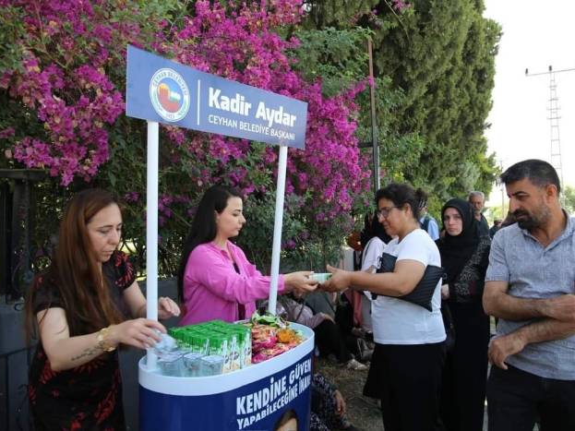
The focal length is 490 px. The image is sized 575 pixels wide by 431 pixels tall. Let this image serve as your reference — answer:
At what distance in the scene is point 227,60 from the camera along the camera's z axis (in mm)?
3588

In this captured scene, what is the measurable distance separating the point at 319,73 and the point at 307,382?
3.34 meters

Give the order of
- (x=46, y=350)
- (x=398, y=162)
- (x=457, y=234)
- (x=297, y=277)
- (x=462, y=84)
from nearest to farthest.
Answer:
(x=46, y=350), (x=297, y=277), (x=457, y=234), (x=398, y=162), (x=462, y=84)

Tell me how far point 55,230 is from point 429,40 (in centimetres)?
713

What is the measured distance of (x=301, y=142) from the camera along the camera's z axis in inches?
110

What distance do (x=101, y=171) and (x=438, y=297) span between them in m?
2.16

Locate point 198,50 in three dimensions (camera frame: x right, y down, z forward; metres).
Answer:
(-0.65, -1.21, 3.58)

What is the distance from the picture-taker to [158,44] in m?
3.02

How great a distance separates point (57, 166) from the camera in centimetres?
258

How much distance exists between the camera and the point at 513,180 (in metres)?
2.20

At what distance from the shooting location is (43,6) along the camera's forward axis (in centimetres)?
252

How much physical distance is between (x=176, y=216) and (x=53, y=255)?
1757mm

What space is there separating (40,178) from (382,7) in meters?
7.03

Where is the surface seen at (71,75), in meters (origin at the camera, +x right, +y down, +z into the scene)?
(-1.17, -0.76, 2.65)

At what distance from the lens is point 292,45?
4.37m

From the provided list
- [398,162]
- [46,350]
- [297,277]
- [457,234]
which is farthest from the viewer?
[398,162]

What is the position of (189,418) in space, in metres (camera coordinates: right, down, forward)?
(-0.36, 0.74, 1.79)

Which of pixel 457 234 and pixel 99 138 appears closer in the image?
pixel 99 138

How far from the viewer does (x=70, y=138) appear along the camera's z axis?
8.44ft

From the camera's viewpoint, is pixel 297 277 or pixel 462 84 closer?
pixel 297 277

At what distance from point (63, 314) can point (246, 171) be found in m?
2.11

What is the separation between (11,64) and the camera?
2292 millimetres

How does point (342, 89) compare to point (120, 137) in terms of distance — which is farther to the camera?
point (342, 89)
